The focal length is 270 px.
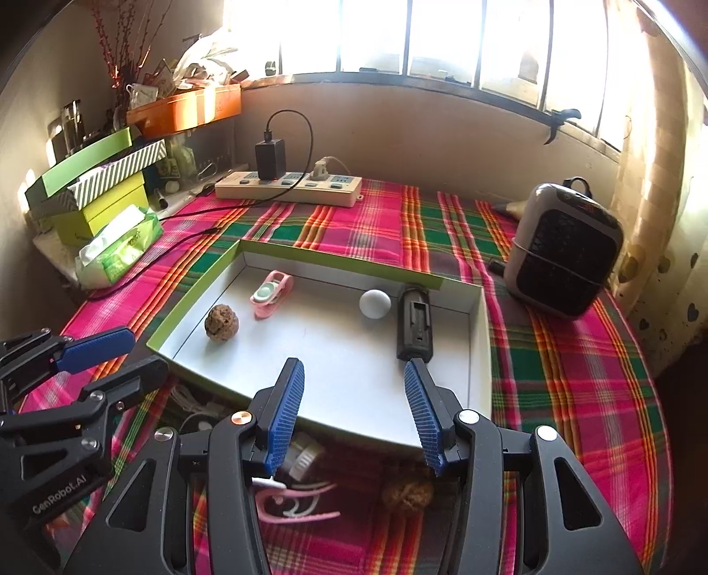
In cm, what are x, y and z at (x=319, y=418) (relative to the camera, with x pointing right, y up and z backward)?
(-2.2, -8.1, -16.8)

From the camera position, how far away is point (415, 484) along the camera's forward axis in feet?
0.390

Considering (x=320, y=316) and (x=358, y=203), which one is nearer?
(x=320, y=316)

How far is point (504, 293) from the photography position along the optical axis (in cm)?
26.5

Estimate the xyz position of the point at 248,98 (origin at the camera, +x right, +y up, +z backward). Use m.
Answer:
(-0.235, 0.453, -0.466)

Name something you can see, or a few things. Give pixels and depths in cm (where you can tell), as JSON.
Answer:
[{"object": "power strip", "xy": [286, 181], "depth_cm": 39.7}, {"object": "pink clip", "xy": [270, 291], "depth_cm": 22.1}, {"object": "tissue pack", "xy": [119, 247]}, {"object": "white ball", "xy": [375, 303], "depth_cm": 22.1}, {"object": "grey heater", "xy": [562, 256], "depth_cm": 20.0}, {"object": "black battery pack", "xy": [413, 325], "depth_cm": 20.2}]

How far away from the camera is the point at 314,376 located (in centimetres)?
19.1

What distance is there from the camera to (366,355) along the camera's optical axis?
0.205 m

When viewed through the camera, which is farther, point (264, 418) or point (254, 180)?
point (254, 180)

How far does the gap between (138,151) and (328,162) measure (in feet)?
1.146

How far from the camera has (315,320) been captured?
8.99 inches

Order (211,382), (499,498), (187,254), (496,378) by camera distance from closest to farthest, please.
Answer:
(499,498) < (211,382) < (496,378) < (187,254)

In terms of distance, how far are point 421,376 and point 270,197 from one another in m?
0.391

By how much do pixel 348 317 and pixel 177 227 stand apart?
0.312 metres

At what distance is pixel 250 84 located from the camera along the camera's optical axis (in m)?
0.448

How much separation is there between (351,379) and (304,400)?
3.7 centimetres

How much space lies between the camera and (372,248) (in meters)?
0.309

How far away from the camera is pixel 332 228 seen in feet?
1.103
